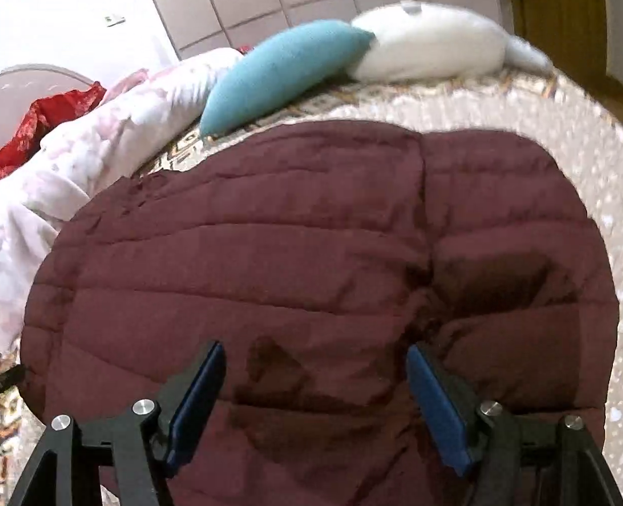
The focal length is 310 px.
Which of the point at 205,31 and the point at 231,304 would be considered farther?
the point at 205,31

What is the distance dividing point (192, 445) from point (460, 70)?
0.719 m

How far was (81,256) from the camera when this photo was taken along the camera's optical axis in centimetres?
25.6

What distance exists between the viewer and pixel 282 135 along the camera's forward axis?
25.5cm

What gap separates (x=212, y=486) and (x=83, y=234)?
11.42 inches

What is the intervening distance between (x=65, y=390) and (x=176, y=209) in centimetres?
17.2

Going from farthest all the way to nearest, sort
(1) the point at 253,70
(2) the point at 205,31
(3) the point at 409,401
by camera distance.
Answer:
1. (2) the point at 205,31
2. (1) the point at 253,70
3. (3) the point at 409,401

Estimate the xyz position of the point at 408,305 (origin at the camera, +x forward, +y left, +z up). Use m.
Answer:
(0.138, -0.045, -0.024)

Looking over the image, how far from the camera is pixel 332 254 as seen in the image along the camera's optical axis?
0.167 metres

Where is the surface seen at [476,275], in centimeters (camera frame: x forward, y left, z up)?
(13.9, -8.2, -1.1)

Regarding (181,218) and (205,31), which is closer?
(181,218)

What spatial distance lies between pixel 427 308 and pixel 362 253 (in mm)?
47

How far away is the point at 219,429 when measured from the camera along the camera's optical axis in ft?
0.399

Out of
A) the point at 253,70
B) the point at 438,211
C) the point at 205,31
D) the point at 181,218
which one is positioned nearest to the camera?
the point at 438,211

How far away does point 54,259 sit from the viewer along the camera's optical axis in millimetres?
255

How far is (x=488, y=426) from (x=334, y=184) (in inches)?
6.72

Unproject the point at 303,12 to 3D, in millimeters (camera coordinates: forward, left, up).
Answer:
(1436, 50, 1424)

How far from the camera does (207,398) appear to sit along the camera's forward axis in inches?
3.44

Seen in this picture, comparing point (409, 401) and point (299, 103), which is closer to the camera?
point (409, 401)

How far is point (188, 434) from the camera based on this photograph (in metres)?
0.069

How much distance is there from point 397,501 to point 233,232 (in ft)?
0.550

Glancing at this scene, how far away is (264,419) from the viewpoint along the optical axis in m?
0.121

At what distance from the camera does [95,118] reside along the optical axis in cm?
57.4
